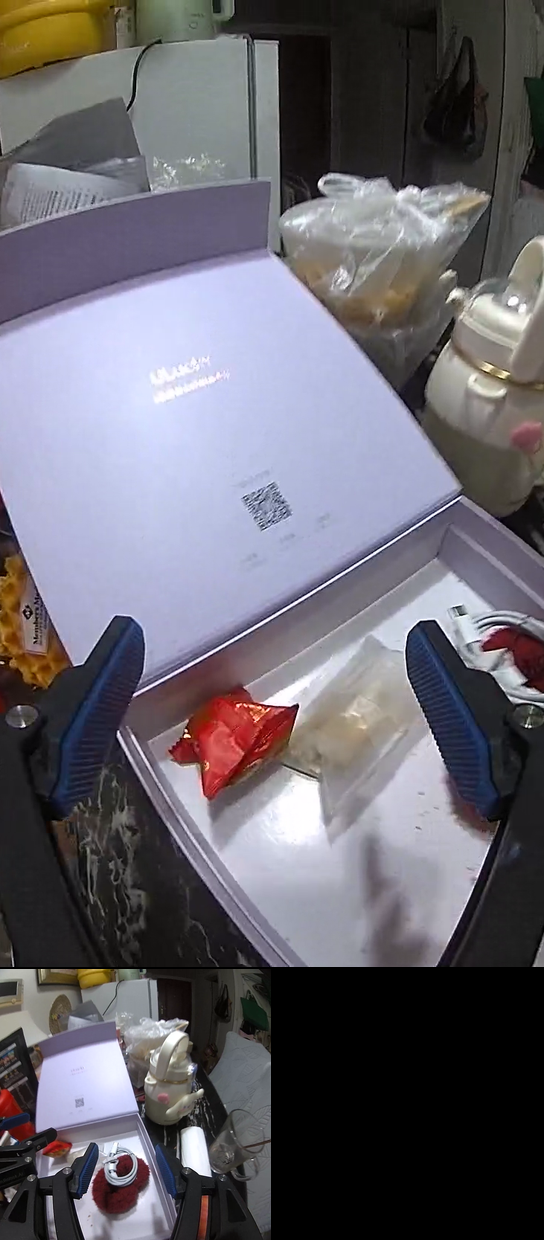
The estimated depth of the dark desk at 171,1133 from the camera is 27.5 centimetres.
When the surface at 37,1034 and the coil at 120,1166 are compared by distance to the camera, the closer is the coil at 120,1166.
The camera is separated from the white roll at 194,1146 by 21.9 centimetres.
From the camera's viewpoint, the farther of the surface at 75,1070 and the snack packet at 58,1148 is the surface at 75,1070.
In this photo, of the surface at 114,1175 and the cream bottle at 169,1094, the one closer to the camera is the surface at 114,1175.
